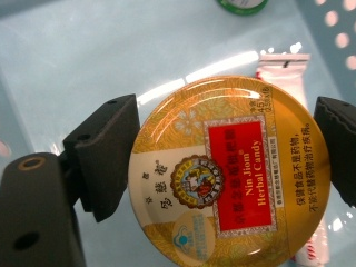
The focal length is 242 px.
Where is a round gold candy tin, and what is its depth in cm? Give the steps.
Position in the image: (226, 171)
Opposite edges: (129, 171), (329, 171)
Size in pixels = 329 - 129 = 200 px
Real size ≈ 6.2 cm
Depth = focal length × real size / size in pixels = 242 × 6.2 / 200 = 7.5 cm
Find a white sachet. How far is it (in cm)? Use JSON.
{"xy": [283, 69], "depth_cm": 14.6}
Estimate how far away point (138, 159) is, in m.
0.071
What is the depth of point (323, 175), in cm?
7.5
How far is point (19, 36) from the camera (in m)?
0.138
